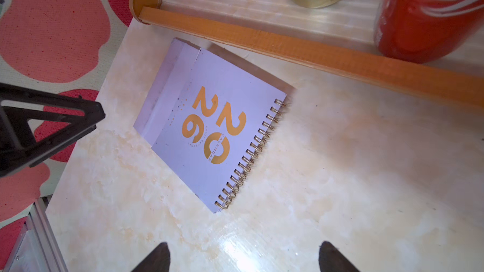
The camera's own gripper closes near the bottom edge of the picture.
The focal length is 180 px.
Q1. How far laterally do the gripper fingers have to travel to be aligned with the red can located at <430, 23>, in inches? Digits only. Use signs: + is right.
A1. 4.6

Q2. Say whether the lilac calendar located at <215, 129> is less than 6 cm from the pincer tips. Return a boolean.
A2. False

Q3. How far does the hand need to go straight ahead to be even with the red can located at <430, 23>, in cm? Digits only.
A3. 7.2

